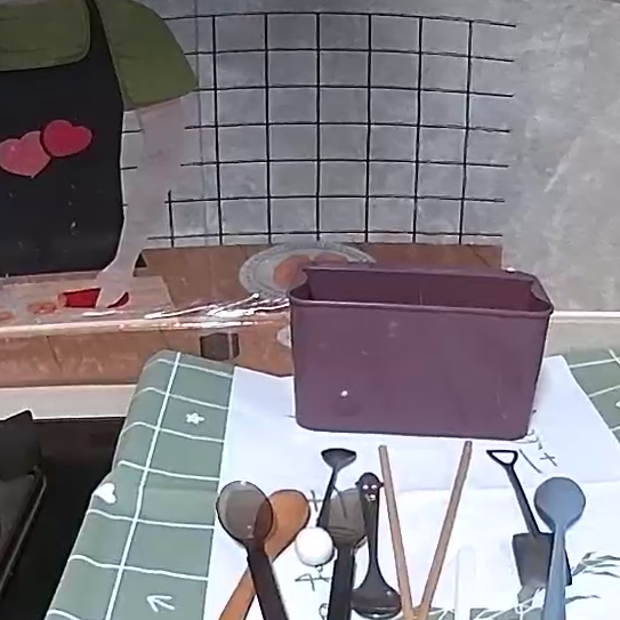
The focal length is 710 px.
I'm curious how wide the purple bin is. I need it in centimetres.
18.0 cm
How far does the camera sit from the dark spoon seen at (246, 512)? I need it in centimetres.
42.3 cm
